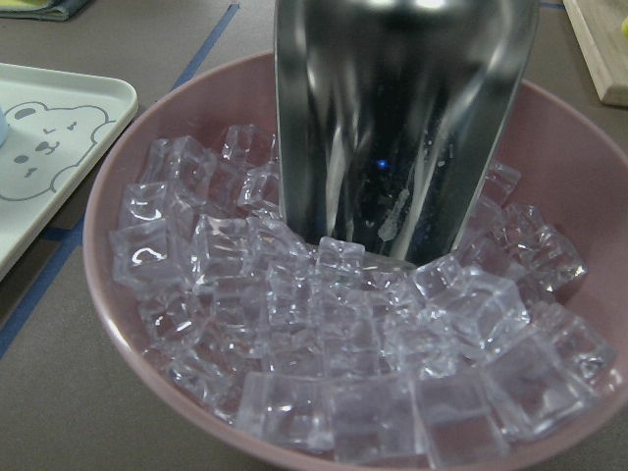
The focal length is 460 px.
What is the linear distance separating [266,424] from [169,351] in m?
0.041

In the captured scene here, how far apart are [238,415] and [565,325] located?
118 mm

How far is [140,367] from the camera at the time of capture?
0.121m

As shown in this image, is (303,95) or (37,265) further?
(37,265)

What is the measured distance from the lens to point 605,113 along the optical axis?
0.359m

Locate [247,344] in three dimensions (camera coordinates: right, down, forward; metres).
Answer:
(-0.022, 0.036, 0.153)

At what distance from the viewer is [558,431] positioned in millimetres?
118

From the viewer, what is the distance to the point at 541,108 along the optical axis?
0.207 meters

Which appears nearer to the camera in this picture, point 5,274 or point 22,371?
point 22,371

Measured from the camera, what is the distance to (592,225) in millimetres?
191

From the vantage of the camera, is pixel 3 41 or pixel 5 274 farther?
pixel 3 41

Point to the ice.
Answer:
(324, 324)

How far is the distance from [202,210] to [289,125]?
0.051 meters

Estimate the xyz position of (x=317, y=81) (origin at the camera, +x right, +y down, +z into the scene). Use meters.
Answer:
(0.001, -0.061, 0.178)

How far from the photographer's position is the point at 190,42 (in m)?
0.423

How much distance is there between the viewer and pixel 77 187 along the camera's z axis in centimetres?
30.0

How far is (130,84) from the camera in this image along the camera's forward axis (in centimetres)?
37.8

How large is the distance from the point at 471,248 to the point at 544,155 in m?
0.057
